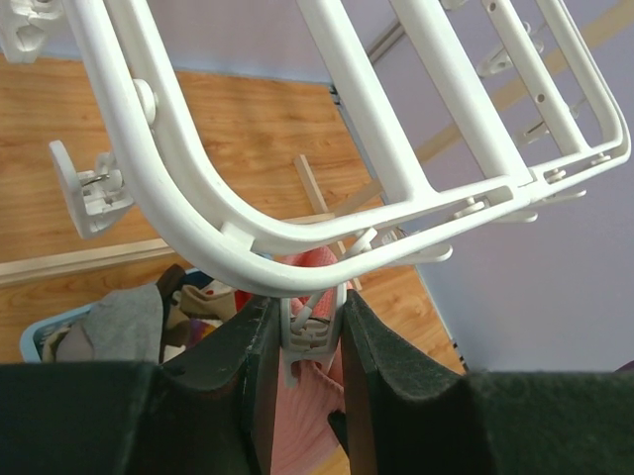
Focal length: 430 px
**What's the distance from my viewpoint to the spot at pixel (587, 266), in centimetres? Just the number.**
73.4

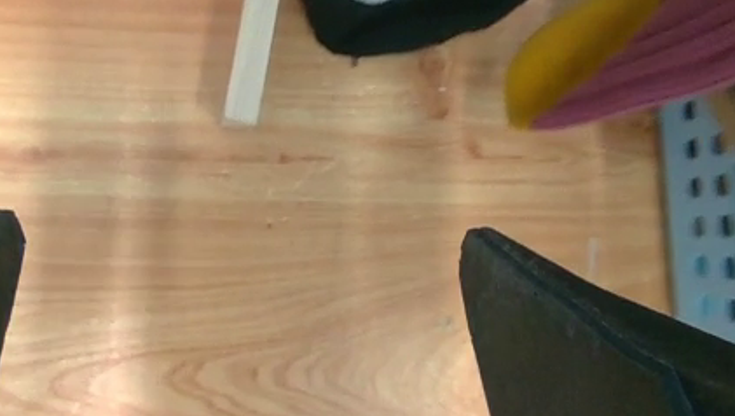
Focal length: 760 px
**What's the distance from my viewpoint to the spot at pixel (273, 27), in centimetres? Just the number.**
27.7

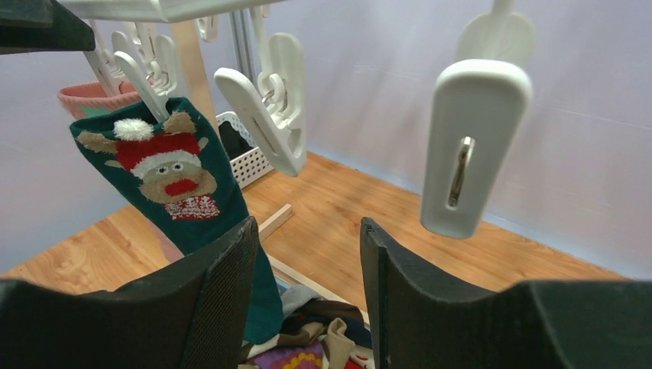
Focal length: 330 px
**What's the distance from my viewpoint to the green reindeer sock seen at (188, 191), in centimetres? Just the number.**
23.0

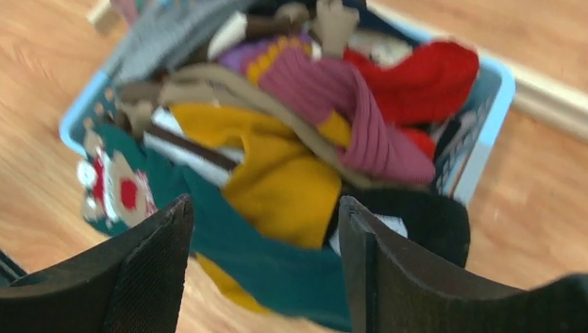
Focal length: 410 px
**What's the distance from my viewpoint to the socks seen at (293, 146), in centimetres? Just the number.**
27.5

